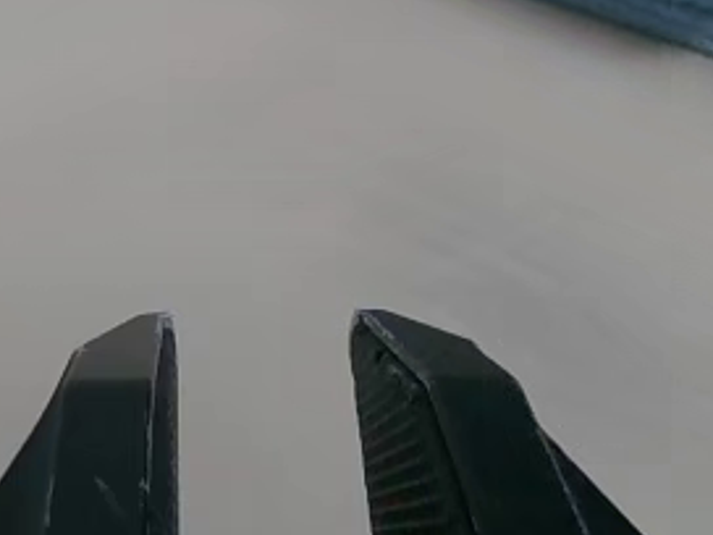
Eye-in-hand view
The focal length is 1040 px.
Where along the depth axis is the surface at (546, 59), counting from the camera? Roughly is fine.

It's about 33 centimetres away.

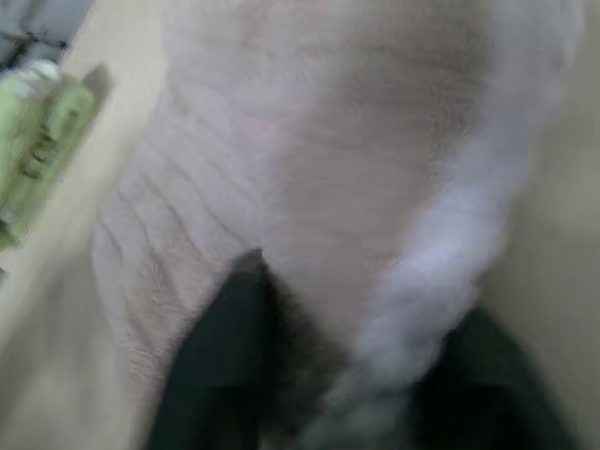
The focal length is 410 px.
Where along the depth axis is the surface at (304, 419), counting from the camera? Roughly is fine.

It's about 7 centimetres away.

